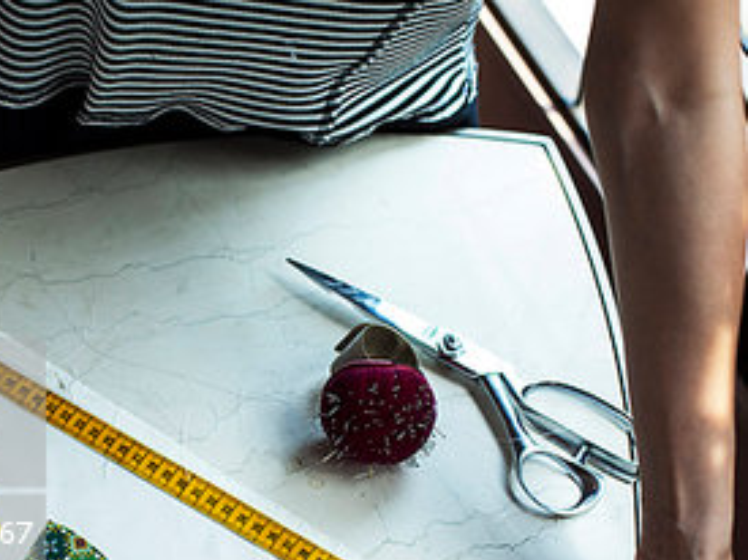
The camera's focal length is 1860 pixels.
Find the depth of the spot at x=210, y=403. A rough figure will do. Roughly 100 centimetres from the viewpoint.
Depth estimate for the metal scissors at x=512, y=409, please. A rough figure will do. It's 99 centimetres away.
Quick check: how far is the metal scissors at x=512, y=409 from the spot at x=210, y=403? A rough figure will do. Looks like 16 centimetres.
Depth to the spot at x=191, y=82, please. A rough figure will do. About 100 centimetres from the camera.
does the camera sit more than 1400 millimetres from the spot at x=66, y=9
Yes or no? No
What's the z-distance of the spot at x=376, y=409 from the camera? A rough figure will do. Depth: 94 centimetres.
